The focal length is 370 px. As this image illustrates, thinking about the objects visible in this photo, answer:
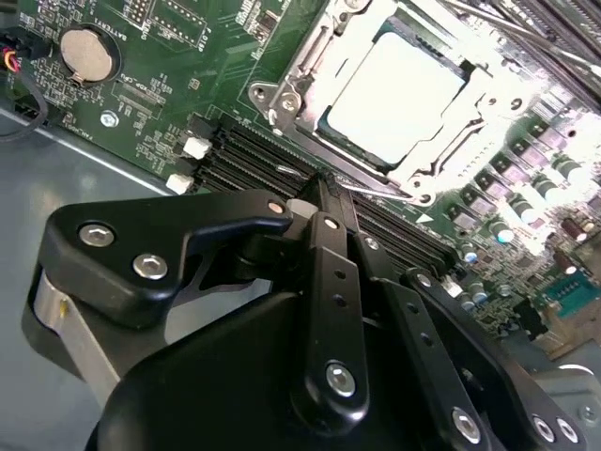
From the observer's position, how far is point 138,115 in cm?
16.7

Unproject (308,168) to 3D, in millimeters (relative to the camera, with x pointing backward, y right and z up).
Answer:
(-177, 4, 26)

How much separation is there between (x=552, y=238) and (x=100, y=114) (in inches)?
9.22

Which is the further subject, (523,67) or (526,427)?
(523,67)

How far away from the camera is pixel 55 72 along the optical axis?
0.16m

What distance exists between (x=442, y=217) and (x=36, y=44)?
19.6cm

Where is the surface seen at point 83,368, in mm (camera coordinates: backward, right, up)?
(-72, -42, -29)

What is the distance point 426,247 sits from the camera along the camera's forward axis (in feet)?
0.66

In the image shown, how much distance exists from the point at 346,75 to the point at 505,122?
76 millimetres

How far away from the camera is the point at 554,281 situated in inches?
8.43

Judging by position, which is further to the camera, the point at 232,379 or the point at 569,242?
the point at 569,242

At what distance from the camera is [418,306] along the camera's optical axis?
9.8cm

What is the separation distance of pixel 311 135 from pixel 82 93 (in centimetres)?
10.3

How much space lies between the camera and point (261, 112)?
16.2 centimetres

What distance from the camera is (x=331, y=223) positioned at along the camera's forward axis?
0.406 feet

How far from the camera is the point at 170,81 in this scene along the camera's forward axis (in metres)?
0.16

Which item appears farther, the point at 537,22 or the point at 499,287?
the point at 499,287

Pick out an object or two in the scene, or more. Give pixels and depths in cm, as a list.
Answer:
- cpu (393,88): 14.9 cm
